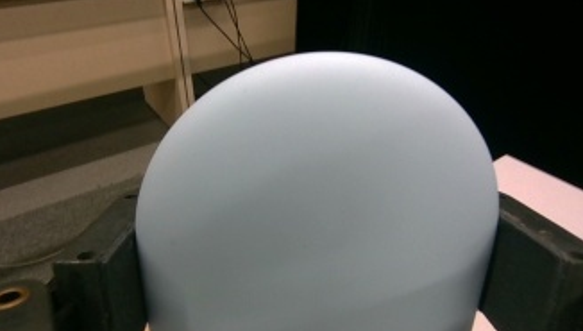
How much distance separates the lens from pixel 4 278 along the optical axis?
1.107 metres

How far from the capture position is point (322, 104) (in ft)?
0.238

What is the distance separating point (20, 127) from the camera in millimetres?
1840

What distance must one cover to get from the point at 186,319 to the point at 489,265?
6.5 centimetres

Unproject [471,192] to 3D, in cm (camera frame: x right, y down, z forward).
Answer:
(3.5, 0.5, 7.8)

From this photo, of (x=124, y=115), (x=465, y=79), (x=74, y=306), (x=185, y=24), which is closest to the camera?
(x=74, y=306)

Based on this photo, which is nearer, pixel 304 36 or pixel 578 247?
pixel 578 247

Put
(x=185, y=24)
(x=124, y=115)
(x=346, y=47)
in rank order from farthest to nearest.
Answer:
(x=124, y=115)
(x=185, y=24)
(x=346, y=47)

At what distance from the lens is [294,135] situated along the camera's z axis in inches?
2.79

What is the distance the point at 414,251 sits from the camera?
7.3 cm

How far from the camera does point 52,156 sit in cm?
163.6

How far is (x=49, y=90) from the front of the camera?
1.286 meters

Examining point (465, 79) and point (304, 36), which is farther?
point (304, 36)

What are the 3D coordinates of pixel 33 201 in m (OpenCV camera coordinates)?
(-0.958, 0.132, 1.390)

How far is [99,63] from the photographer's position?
134.5 centimetres

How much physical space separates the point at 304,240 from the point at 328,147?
0.057ft

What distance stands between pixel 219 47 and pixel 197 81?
629mm

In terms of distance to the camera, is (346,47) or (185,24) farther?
(185,24)

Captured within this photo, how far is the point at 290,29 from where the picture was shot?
67.98 inches

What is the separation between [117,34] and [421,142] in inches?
58.25

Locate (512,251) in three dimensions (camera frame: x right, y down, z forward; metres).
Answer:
(0.045, 0.017, 0.079)

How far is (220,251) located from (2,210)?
164.8 cm
